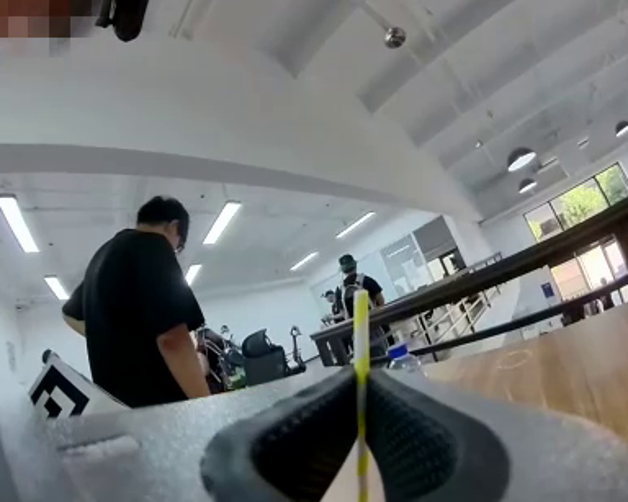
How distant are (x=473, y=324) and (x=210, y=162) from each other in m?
3.87

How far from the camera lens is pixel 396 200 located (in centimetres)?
317.0

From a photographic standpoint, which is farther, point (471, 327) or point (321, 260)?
point (321, 260)

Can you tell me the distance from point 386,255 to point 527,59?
4.78 m

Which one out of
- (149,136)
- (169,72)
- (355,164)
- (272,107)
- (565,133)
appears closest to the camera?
(149,136)

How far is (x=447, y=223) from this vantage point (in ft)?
15.97

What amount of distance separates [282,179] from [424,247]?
4212 millimetres

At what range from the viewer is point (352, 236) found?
19.451 feet

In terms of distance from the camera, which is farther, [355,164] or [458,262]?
[458,262]

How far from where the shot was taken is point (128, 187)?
317.3 cm

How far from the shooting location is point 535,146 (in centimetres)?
423.4

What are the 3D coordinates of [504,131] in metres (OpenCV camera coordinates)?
(3.935, -2.571, 3.977)

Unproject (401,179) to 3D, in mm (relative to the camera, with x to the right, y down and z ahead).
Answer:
(1209, -1020, 3246)

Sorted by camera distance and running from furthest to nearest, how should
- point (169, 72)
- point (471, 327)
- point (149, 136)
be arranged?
point (471, 327) > point (169, 72) > point (149, 136)

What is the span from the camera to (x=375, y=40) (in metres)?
2.41

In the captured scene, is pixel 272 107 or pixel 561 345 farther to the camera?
pixel 272 107

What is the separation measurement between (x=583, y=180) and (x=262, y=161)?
698.6 cm

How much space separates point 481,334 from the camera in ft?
2.64

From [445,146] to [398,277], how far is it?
3.02 metres

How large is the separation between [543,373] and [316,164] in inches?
83.99

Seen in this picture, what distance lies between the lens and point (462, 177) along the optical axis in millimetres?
5448

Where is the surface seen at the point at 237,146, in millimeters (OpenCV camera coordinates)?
(-555, -738, 1688)

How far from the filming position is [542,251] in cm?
61.9
